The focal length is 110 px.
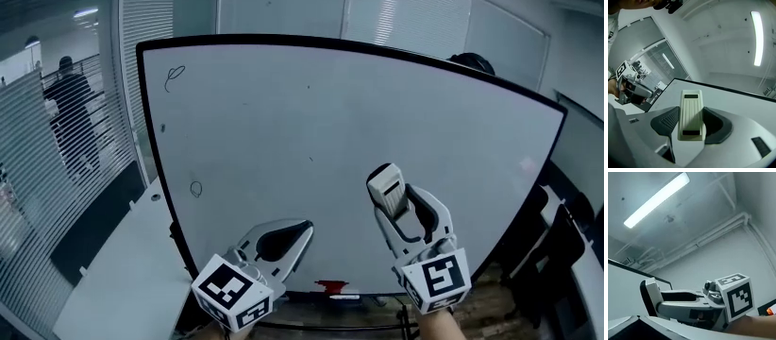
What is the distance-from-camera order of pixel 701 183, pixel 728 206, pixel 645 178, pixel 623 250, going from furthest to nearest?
pixel 728 206, pixel 623 250, pixel 701 183, pixel 645 178

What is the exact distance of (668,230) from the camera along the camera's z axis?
3086 millimetres

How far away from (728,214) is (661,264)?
2414 mm

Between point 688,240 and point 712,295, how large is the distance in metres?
2.836

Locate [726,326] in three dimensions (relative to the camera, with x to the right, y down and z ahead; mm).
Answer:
(75, 128, 205)

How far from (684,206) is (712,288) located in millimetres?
2765

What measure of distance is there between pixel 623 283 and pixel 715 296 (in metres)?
0.336

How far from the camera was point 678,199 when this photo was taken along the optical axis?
2.482 m

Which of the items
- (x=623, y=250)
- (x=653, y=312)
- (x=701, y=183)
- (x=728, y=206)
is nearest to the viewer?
(x=653, y=312)

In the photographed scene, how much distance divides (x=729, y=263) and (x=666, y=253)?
1.674 m

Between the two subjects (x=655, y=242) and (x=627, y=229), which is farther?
(x=655, y=242)

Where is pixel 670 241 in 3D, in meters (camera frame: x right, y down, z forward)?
(-0.638, -0.450, 3.378)

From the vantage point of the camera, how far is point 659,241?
3.247 meters

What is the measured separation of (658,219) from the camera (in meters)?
2.688

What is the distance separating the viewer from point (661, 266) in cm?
306.4

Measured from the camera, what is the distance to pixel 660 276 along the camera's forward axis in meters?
3.239

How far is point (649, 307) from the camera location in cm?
19.5

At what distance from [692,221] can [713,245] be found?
854 mm

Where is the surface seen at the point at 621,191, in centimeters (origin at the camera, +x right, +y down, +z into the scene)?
(-124.7, -135.8, 167.9)

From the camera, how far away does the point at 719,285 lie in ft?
0.779

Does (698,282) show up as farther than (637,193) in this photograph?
Yes

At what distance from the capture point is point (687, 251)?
2.989m

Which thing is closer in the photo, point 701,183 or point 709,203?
point 701,183
